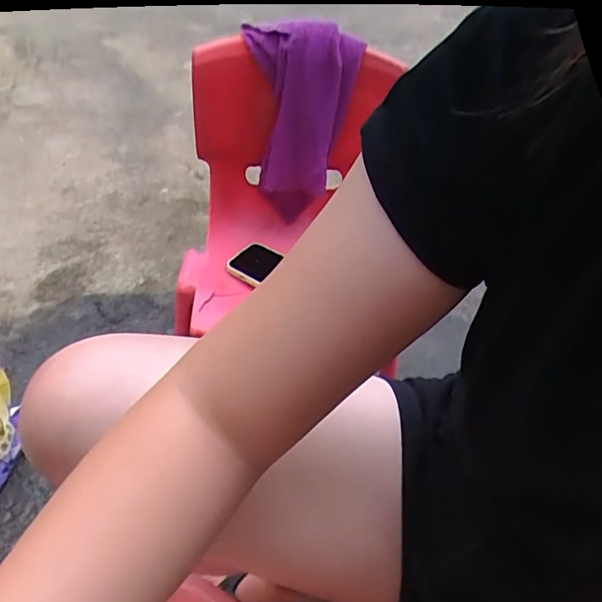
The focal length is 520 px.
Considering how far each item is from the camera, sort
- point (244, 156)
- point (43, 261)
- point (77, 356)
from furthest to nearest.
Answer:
point (43, 261), point (244, 156), point (77, 356)

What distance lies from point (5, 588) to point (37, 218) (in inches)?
41.94

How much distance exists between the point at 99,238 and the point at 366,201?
1014mm

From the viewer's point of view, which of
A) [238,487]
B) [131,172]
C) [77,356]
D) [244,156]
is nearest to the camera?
[238,487]

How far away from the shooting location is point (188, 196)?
4.135 ft

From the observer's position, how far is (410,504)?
1.407 feet

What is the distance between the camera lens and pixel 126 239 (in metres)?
1.14

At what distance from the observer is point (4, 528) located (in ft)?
2.35

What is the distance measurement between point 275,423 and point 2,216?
107.5cm

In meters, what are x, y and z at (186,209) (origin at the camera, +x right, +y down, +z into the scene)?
(-0.268, -0.215, 1.221)

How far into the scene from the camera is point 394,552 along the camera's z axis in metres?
0.43

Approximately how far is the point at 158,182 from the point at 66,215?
243 mm

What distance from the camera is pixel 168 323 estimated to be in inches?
38.35

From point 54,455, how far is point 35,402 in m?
0.05

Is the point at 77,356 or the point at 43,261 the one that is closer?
the point at 77,356

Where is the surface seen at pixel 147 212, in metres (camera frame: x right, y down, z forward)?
(-0.362, -0.209, 1.222)

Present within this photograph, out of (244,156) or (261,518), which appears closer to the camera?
(261,518)

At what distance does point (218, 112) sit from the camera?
705 mm

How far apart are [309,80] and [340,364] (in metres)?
0.50

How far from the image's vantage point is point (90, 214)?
1173 millimetres

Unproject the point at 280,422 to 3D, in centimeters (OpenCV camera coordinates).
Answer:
(-1.1, 6.7, 28.5)

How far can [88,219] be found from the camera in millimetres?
1160

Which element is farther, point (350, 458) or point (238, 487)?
point (350, 458)
